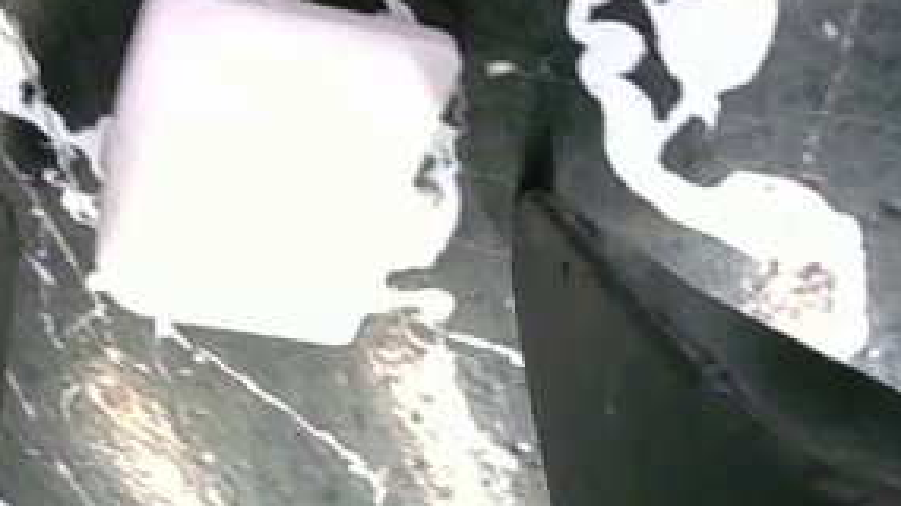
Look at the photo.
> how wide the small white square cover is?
39 mm
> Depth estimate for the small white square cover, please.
140 mm
